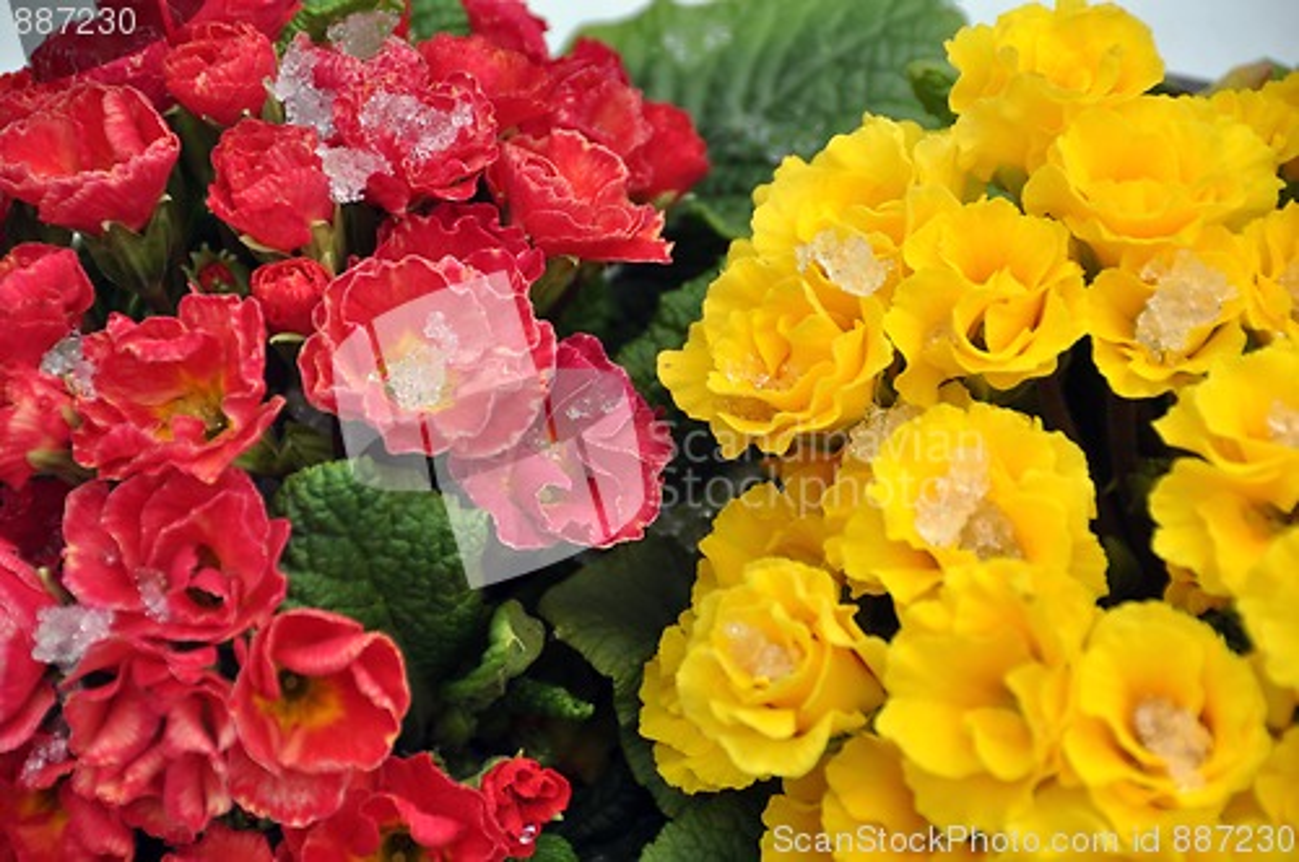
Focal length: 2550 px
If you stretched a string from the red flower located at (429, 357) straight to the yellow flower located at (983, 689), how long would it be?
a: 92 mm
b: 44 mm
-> a
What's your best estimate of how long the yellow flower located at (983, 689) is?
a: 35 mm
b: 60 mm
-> a
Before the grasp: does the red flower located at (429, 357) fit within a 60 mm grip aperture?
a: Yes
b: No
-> a
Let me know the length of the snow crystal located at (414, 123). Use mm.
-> 16 mm
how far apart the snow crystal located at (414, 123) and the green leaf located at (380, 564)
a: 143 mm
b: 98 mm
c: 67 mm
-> c
